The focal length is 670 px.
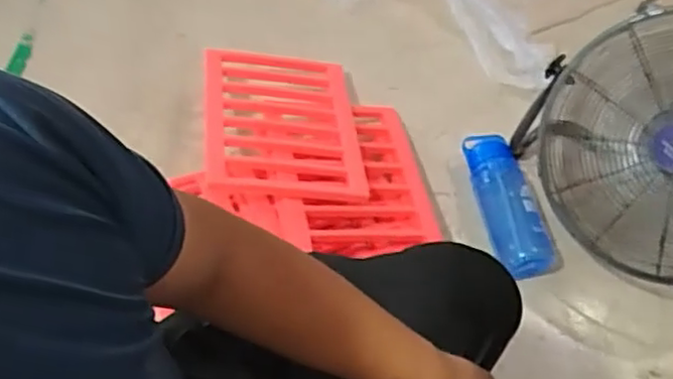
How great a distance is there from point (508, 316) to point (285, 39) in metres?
1.045

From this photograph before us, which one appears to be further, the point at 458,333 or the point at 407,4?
the point at 407,4

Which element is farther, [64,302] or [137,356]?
[137,356]

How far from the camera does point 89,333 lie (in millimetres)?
292

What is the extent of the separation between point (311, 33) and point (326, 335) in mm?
1118

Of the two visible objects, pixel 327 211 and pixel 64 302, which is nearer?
pixel 64 302

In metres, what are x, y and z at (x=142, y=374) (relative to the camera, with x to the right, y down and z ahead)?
(-0.094, 0.089, 0.322)

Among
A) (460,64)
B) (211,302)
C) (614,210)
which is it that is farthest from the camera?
(460,64)

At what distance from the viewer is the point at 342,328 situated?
55.0 centimetres

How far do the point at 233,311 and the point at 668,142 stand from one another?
0.836m

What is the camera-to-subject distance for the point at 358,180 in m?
1.239

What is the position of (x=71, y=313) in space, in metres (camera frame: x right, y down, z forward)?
(-0.114, 0.053, 0.285)

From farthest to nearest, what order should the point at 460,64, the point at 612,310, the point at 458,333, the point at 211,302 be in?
the point at 460,64, the point at 612,310, the point at 458,333, the point at 211,302

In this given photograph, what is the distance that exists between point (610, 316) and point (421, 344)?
827 mm

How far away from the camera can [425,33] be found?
153.1cm

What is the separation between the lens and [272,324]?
1.780ft

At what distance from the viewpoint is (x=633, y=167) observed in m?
1.126

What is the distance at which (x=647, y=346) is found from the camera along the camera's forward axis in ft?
4.129

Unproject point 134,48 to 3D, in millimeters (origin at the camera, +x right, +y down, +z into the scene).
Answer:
(-468, -325, 1541)

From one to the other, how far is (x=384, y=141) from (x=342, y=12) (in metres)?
0.390

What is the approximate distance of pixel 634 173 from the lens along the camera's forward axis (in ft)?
3.702

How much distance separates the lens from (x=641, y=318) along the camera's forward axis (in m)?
1.277

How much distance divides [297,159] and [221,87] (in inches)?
8.93
